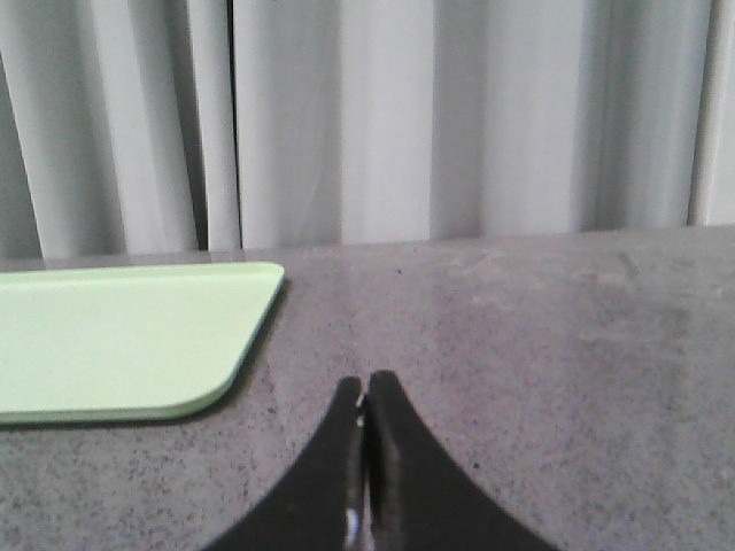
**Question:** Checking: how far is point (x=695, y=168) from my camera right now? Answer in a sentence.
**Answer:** The depth is 26.0 inches.

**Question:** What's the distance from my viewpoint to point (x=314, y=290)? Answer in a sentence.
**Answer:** Point (x=314, y=290) sits about 20.9 inches away.

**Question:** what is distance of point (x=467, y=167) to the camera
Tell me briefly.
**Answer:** Depth: 26.5 inches.

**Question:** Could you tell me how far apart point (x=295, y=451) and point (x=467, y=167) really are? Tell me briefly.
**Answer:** Approximately 18.1 inches.

